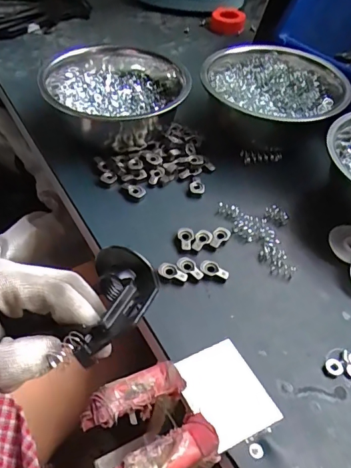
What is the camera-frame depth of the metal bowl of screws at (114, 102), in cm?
54.2
